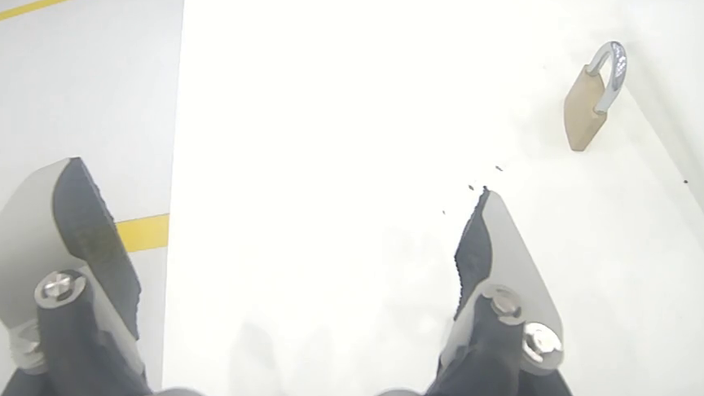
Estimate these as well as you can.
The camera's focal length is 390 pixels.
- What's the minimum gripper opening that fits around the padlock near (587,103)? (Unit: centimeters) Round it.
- 3 centimetres
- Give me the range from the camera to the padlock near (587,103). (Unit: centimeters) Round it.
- 26 centimetres
